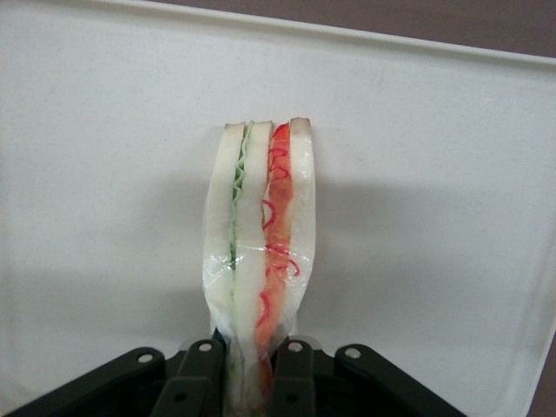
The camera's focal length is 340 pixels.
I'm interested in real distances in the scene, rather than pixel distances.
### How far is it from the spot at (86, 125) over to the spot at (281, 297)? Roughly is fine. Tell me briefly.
Around 151 mm.

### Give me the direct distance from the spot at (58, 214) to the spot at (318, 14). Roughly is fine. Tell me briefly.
Straight line: 189 mm.

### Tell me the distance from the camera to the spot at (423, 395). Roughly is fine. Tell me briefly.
Depth: 93 mm.

